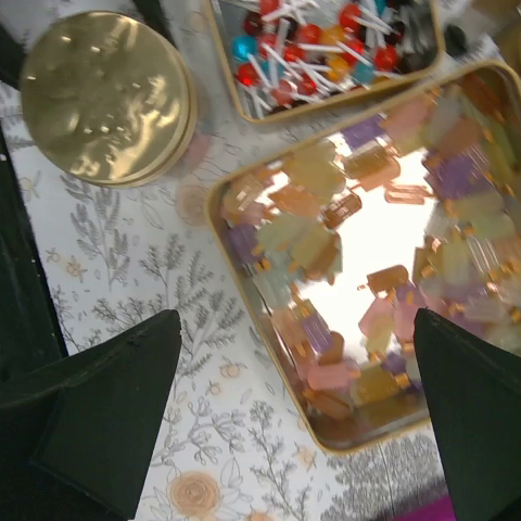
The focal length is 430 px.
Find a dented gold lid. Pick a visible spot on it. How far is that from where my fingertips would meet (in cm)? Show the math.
Where the fingertips would meet: at (297, 320), depth ≈ 14.9 cm
Dented gold lid: at (109, 100), depth ≈ 20.7 cm
Forward = object depth − fingertip depth = 20.7 − 14.9 = 5.8 cm
Right of the fingertips ≈ -9.3 cm
Down from the fingertips ≈ -10.0 cm
Distance = √(forward² + right² + down²) = √(5.8² + (-9.3)² + (-10.0)²) = 14.8 cm
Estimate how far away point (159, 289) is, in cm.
29.8
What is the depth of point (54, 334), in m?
0.306
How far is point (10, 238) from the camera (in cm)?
29.3
